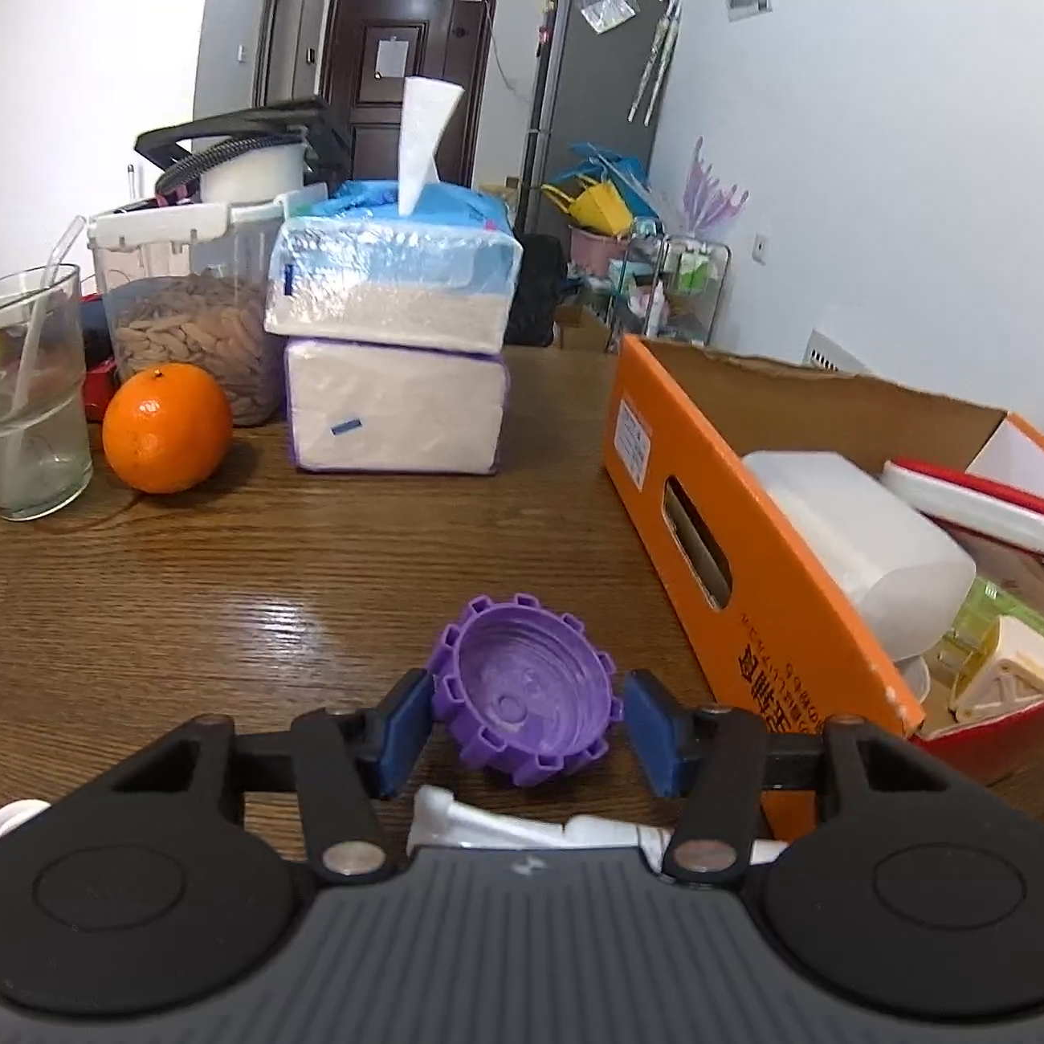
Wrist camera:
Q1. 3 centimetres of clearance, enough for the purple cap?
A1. nope

